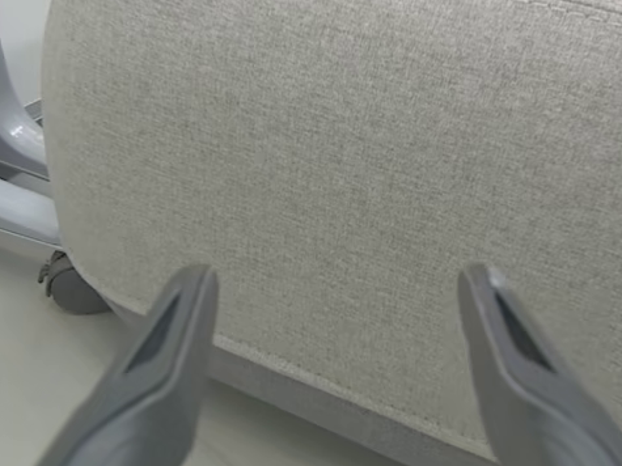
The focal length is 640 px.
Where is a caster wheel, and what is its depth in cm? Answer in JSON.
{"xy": [59, 286], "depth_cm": 52.1}
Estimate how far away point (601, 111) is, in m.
0.23
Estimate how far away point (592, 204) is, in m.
0.23
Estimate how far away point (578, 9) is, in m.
0.23
